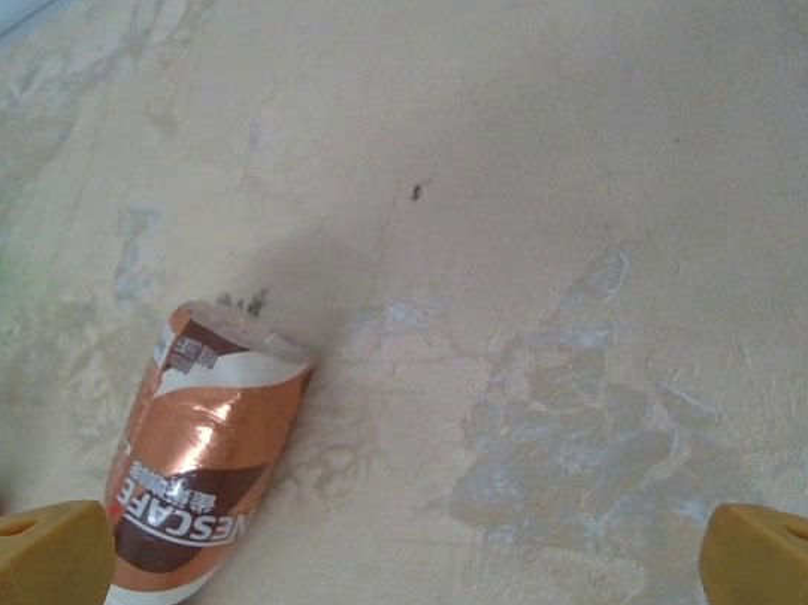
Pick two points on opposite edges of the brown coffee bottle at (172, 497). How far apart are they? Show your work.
Real size ≈ 5.4 cm
Edges: (109, 473), (247, 526)
Size in the image = √((247 − 109)² + (526 − 473)²) = 148 px
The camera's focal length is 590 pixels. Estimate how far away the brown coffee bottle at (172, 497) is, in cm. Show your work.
Distance = focal length × real size / size in the image = 590 × 5.4 / 148 = 21.5 cm
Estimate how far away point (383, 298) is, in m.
0.253
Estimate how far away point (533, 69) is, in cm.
25.3
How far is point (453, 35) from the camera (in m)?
0.273
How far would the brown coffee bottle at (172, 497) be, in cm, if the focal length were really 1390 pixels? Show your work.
Distance = focal length × real size / size in the image = 1390 × 5.4 / 148 = 50.7 cm
